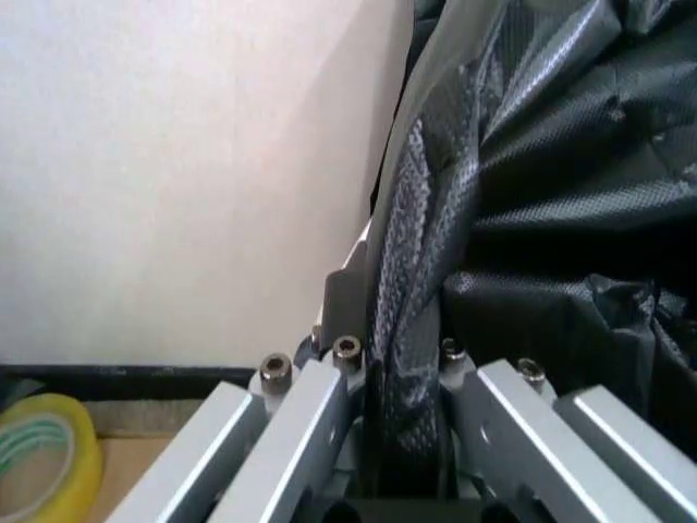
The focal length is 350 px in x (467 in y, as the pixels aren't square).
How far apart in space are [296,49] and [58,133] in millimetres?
233

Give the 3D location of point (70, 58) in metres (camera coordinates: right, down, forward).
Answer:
(-0.239, -0.133, 0.302)

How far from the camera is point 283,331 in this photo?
0.49 m

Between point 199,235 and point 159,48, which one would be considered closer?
point 159,48

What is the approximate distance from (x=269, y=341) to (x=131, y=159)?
0.24 metres

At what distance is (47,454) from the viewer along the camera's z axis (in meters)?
0.36

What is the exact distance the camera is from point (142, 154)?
0.35 m

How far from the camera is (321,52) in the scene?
1.092 ft

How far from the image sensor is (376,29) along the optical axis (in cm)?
33.1

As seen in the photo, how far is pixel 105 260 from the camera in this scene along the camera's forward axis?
0.40 metres

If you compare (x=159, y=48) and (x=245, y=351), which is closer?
(x=159, y=48)

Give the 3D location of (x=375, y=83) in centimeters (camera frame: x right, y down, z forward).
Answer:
(3.0, -13.8, 35.9)

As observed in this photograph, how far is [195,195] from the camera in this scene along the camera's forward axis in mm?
381

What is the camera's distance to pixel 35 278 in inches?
15.57

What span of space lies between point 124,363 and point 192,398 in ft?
0.31

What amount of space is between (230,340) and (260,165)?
0.670ft

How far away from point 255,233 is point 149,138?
5.16 inches

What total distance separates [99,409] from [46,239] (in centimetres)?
19.0

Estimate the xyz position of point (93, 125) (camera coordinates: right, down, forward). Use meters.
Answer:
(-0.240, -0.098, 0.330)

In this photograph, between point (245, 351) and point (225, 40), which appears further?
point (245, 351)

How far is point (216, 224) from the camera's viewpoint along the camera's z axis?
40.3cm
